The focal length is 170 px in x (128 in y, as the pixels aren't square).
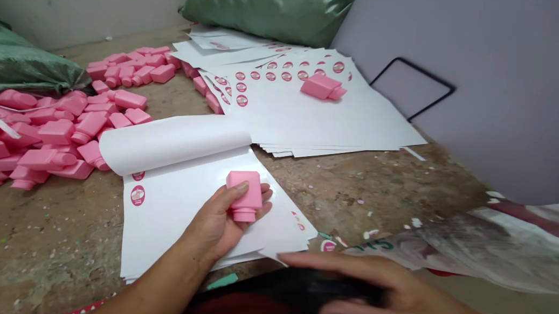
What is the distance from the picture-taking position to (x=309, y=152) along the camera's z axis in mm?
359

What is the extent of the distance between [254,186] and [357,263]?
4.99 inches

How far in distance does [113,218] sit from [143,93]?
0.451 metres

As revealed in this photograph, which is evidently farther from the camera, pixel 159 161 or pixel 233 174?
pixel 159 161

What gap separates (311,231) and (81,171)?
413 mm

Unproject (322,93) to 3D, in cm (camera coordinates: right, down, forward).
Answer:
(8.1, -17.8, 44.7)

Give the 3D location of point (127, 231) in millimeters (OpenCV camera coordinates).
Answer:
(-214, 148, 178)

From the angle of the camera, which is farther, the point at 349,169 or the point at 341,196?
the point at 349,169

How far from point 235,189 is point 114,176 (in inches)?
10.07

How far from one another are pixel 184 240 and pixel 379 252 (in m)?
0.715

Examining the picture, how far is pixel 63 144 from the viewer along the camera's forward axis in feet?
0.650

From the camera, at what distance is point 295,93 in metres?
0.453

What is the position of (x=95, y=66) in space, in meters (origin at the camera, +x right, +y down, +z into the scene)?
(-0.526, -0.374, 0.375)

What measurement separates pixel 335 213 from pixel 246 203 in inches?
5.86

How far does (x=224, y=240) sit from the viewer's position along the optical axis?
0.584 ft

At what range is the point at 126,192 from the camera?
214 mm

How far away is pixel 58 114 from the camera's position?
21.7cm

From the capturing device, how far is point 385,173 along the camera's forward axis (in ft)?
1.229

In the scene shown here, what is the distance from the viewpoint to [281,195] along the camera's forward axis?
290 mm

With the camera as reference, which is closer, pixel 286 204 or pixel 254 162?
pixel 286 204

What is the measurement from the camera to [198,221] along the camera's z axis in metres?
0.166
